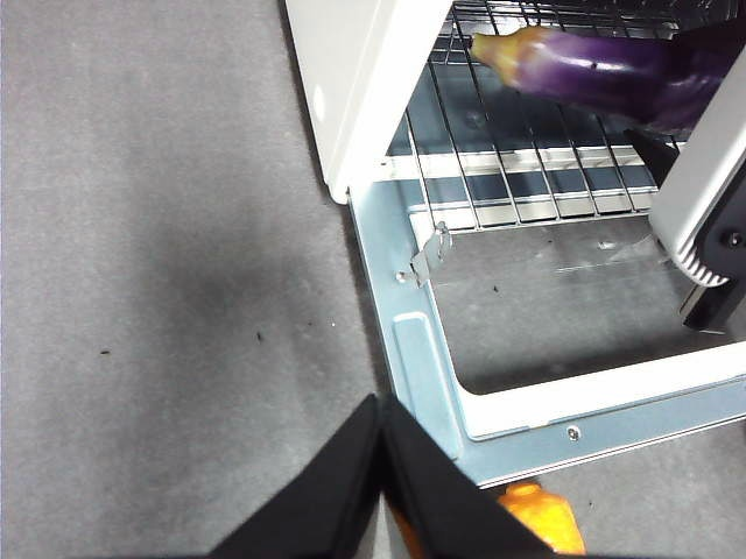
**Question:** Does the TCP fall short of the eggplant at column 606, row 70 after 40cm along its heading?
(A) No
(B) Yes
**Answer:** A

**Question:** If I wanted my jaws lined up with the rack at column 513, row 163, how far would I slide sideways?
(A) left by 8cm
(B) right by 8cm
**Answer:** B

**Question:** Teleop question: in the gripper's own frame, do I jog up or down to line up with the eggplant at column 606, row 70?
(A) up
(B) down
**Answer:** A

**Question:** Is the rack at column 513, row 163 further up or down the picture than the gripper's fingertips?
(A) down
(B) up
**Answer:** B

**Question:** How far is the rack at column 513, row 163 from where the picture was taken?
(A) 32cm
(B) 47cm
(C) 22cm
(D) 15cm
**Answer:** A

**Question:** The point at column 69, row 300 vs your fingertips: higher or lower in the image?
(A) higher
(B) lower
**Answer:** A

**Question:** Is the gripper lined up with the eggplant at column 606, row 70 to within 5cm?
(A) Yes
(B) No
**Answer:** B

